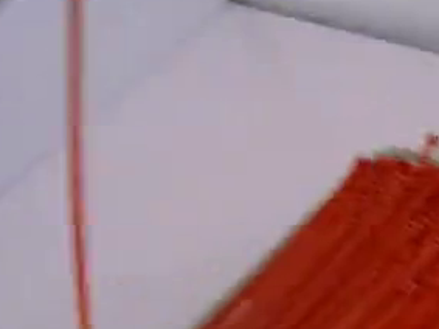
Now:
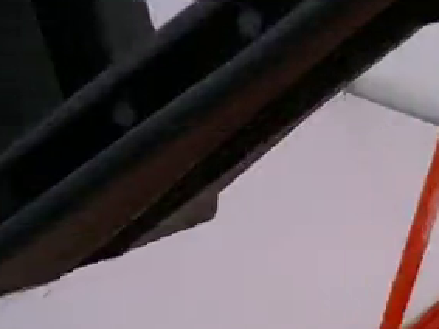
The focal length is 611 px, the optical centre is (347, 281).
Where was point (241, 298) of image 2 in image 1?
[141, 223]
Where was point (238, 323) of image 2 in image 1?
[139, 247]
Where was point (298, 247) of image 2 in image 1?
[194, 165]
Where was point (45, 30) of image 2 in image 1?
moved
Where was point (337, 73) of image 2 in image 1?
moved
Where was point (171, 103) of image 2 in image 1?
moved
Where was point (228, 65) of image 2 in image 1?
moved
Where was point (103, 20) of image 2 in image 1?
moved
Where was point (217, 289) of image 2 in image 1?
[118, 218]
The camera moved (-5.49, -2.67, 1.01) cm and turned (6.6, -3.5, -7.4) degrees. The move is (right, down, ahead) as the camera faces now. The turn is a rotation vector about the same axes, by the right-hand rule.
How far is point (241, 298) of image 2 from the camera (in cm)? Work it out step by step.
Same point in image 1: (141, 223)
Lens distortion: small
Without the rotation = (141, 223) rotated by (-6.6, 3.5, 7.4) degrees = (187, 271)
Parallax in x = 187 - 241 = -54 px
Pixels from centre = 187 - 347 = -160 px
Depth = (focal length * move right - pixels from centre * move ahead) / parallax = (611 * (-5.49) - (-160) * 1.01) / (-54) = (-3354.39 - (-161.6)) / (-54) = -3192.79 / (-54) = 59.1 cm
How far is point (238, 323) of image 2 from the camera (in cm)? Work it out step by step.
Same point in image 1: (139, 247)
Lens distortion: small
Without the rotation = (139, 247) rotated by (-6.6, 3.5, 7.4) degrees = (182, 294)
Parallax in x = 182 - 238 = -56 px
Pixels from centre = 182 - 347 = -165 px
Depth = (focal length * move right - pixels from centre * move ahead) / parallax = (611 * (-5.49) - (-165) * 1.01) / (-56) = (-3354.39 - (-166.65)) / (-56) = -3187.74 / (-56) = 56.9 cm
